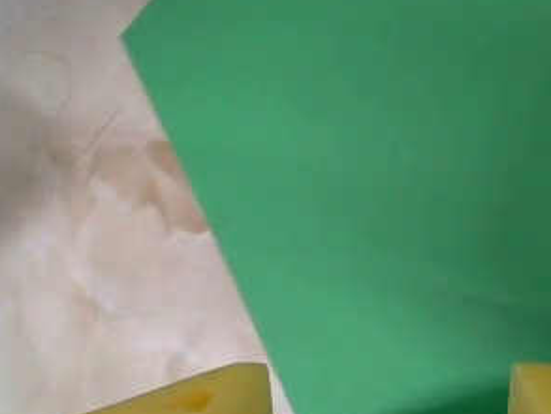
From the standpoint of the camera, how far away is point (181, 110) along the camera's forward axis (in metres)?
0.139

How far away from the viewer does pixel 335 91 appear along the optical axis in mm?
113

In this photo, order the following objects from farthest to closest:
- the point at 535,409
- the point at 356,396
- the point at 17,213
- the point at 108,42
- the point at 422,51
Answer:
the point at 17,213, the point at 108,42, the point at 356,396, the point at 422,51, the point at 535,409

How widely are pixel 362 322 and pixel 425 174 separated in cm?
2.9

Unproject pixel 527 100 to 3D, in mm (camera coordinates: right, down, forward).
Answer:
(33, -14, 92)

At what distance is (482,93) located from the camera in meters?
0.096

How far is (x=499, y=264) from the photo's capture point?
0.330 feet

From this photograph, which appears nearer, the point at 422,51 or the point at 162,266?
the point at 422,51

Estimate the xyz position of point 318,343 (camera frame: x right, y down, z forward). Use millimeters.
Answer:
(8, 23, 130)

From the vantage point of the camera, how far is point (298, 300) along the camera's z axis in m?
0.131

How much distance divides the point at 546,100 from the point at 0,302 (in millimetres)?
170

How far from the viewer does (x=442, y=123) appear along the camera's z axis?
3.99 inches

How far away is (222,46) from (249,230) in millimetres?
33

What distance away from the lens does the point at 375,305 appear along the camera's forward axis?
119 mm

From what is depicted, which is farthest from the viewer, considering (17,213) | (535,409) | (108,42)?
(17,213)

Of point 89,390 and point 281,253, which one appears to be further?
point 89,390

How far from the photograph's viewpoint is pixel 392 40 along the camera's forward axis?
0.103 metres

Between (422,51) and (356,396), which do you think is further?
(356,396)

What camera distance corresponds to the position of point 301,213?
0.409 feet

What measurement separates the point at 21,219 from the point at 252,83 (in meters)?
0.107

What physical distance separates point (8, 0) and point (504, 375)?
163 mm

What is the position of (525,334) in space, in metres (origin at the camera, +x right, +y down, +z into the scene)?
(0.034, 0.017, 0.100)
